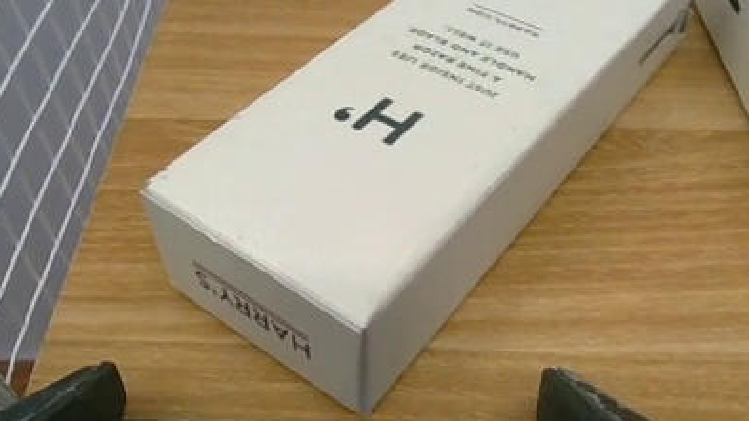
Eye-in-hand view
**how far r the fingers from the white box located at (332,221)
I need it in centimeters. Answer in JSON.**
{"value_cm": 3}

